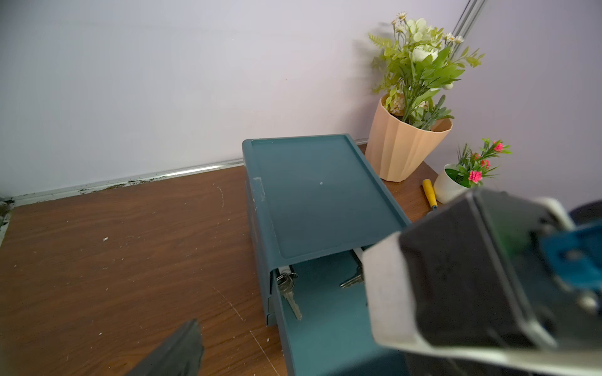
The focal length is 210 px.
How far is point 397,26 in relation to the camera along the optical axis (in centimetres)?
47.5

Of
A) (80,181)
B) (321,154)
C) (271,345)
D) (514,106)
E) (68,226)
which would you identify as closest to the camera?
(321,154)

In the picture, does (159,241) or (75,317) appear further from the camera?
(159,241)

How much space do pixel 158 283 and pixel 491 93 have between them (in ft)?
3.003

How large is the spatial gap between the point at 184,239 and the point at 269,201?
0.970 ft

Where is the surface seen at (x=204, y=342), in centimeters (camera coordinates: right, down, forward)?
(-15.9, 21.2, 34.6)

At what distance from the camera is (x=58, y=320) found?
33.5 cm

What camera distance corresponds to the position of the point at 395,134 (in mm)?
551

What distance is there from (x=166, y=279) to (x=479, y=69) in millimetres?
921

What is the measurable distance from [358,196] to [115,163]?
1.840 feet

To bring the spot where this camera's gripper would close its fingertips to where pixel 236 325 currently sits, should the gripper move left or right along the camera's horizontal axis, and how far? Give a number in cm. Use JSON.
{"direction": "left", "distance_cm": 11.3}

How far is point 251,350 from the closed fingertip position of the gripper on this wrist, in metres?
0.320

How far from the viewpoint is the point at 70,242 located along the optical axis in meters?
0.411

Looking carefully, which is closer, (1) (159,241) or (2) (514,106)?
(1) (159,241)

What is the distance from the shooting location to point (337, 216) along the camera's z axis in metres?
0.258

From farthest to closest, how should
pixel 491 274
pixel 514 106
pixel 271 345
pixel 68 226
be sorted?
pixel 514 106 > pixel 68 226 > pixel 271 345 > pixel 491 274

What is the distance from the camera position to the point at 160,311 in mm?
363

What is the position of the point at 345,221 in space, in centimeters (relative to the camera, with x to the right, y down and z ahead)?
(5.3, 2.0, 25.5)

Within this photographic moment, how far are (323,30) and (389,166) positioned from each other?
0.369m

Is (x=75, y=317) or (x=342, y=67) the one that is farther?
(x=342, y=67)

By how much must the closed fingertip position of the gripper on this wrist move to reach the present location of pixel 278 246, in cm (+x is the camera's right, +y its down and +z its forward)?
(-2.4, -0.9, 12.6)

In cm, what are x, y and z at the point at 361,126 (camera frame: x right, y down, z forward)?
(21.0, -25.7, 74.1)

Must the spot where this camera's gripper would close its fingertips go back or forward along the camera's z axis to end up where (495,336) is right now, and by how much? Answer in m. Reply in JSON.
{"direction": "back", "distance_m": 0.057}

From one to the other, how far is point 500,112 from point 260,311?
768 mm

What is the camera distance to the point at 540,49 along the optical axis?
0.491 metres

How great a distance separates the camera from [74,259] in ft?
1.291

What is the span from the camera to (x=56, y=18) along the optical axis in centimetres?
31.3
